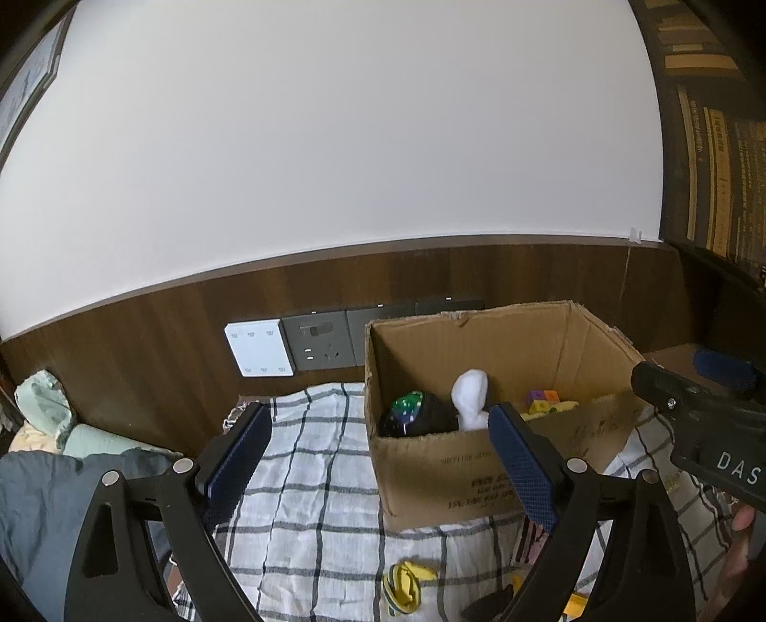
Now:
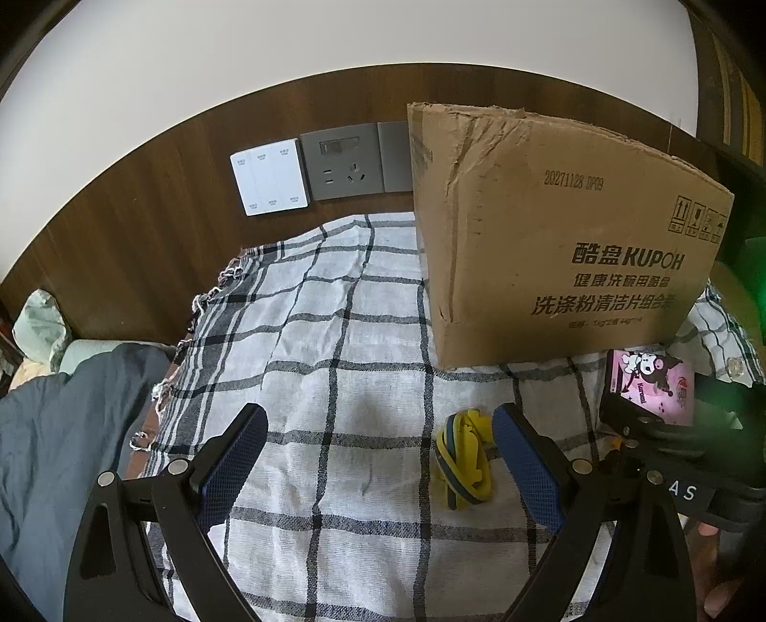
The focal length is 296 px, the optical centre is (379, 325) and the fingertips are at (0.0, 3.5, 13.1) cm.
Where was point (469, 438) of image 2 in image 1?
[405, 578]
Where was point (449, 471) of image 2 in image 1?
[389, 598]
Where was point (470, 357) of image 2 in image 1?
[411, 523]
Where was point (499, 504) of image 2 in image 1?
[423, 613]
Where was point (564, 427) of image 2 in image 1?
[478, 566]
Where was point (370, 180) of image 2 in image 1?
[343, 357]
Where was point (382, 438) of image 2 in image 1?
[352, 574]
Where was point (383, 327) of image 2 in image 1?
[353, 498]
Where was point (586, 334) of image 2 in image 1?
[501, 501]
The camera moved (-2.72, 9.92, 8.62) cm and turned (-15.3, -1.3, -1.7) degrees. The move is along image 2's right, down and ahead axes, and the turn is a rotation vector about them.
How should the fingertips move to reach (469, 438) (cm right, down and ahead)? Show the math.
Same point in image 1: (405, 578)
Lens distortion: noticeable, but triangulation still works here
With the camera's turn undone = (405, 578) rotated by (15.3, 1.3, 1.7) degrees = (402, 465)
Disparity in x = 402 - 469 = -67 px
Pixels from centre = 402 - 379 = 23 px
Depth = (focal length × move right - pixels from centre × move ahead) / disparity = (296 × (-2.72) - 23 × 8.62) / (-67) = (-805.12 - 198.26) / (-67) = -1003.38 / (-67) = 15.0 cm
Right of the camera ≈ 5.0 cm
Down from the camera ≈ 6.3 cm
Offset = (right, down, depth) - fingertips = (5.0, 6.3, 15.0) - (0.0, 3.5, 13.1) = (5.0, 2.8, 1.9) cm
Between the fingers? no
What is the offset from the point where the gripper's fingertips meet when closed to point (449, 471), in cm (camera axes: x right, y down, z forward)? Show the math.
Same point in image 1: (389, 598)
Lens distortion: too large to triangulate
Depth ≈ 12.8 cm
Right of the camera ≈ 3.4 cm
Down from the camera ≈ 7.1 cm
Offset = (right, down, depth) - fingertips = (3.4, 7.1, 12.8) - (0.0, 3.5, 13.1) = (3.4, 3.6, -0.3) cm
Between the fingers? no
